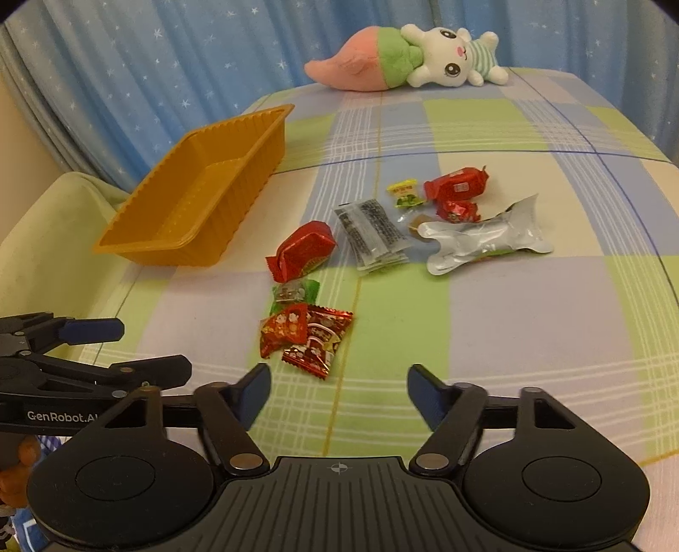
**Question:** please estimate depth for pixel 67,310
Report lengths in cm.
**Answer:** Depth: 84.8cm.

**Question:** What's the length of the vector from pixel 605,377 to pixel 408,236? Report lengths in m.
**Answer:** I'd say 0.199m.

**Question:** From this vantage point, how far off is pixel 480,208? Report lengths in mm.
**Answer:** 270mm from the camera.

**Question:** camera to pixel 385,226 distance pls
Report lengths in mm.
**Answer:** It's about 259mm away.

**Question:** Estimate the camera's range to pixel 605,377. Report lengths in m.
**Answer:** That's 0.151m.

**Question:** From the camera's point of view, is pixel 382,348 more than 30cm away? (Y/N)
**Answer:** N.

